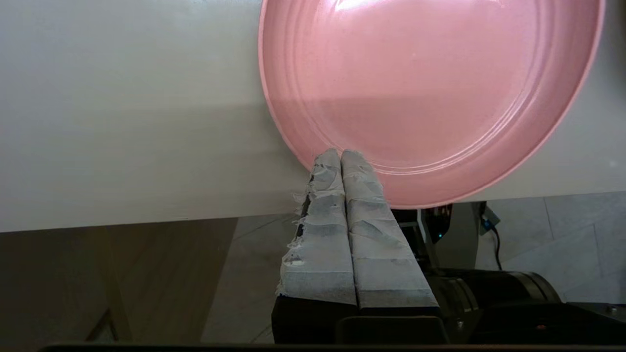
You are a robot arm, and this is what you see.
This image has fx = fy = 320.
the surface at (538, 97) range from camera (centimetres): 21.3
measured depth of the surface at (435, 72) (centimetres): 21.6
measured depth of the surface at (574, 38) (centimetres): 19.5
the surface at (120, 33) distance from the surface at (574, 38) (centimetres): 28.4
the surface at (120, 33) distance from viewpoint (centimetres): 19.7
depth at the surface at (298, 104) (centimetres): 20.7
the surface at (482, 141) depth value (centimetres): 22.9
